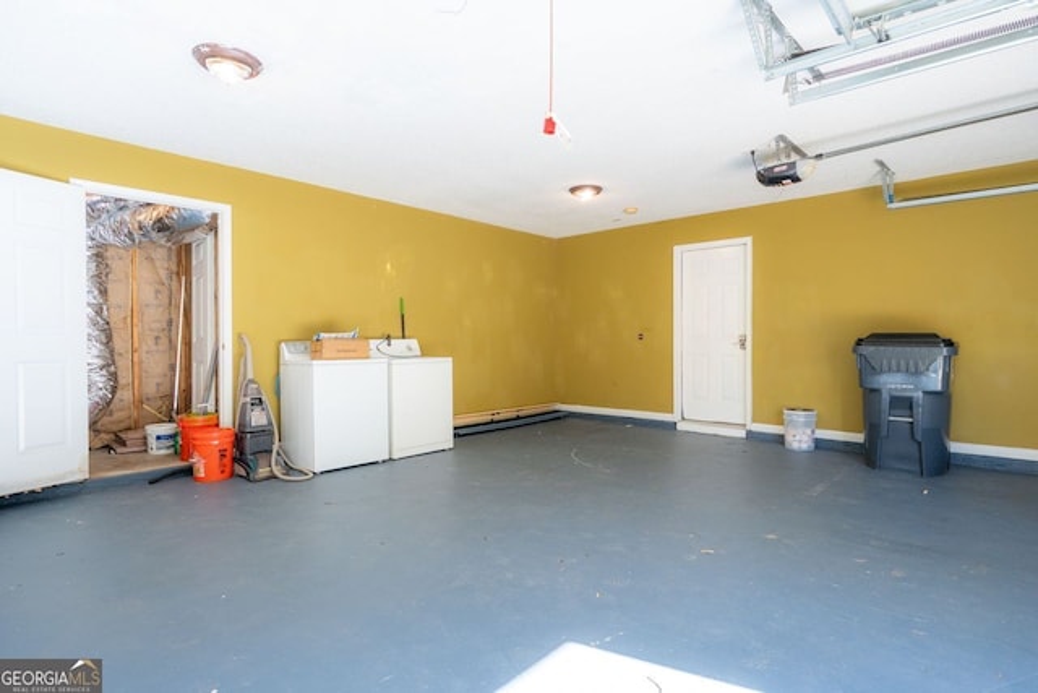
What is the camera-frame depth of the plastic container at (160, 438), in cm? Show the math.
Edges: (144, 434), (177, 434)
Real size parallel to the image plane ≈ 29.1 cm
Size in pixels = 177 - 144 = 33 px
Focal length ≈ 520 px
Depth = focal length · real size / size in pixels = 520 · 29.1 / 33 = 458.5 cm
